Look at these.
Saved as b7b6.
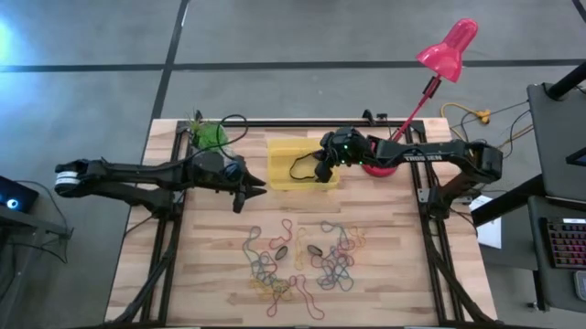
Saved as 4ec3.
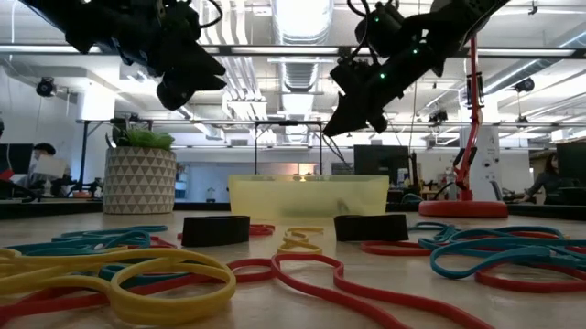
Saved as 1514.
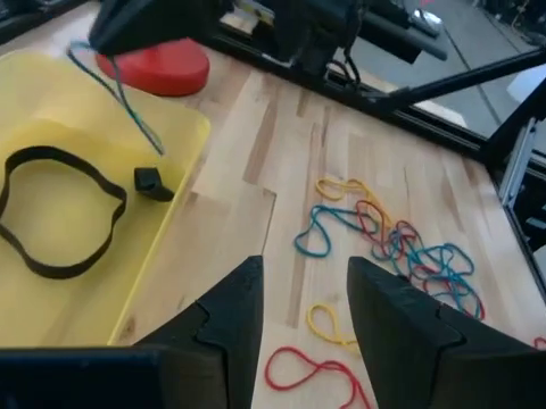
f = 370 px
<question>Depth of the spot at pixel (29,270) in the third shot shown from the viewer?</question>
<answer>About 0.266 m from the camera.</answer>
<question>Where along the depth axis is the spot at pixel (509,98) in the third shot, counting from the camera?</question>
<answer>Close to 3.823 m.</answer>
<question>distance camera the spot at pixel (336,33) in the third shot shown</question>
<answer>The camera is 0.563 m from the spot at pixel (336,33) in the third shot shown.</answer>
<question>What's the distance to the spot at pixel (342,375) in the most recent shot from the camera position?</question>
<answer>The camera is 0.297 m from the spot at pixel (342,375) in the most recent shot.</answer>
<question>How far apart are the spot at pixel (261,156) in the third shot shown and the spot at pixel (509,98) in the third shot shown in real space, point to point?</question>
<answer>That's roughly 4.314 m.</answer>
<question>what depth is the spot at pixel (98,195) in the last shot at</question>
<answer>I'd estimate 0.330 m.</answer>
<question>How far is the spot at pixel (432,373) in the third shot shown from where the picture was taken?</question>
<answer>That's 0.060 m.</answer>
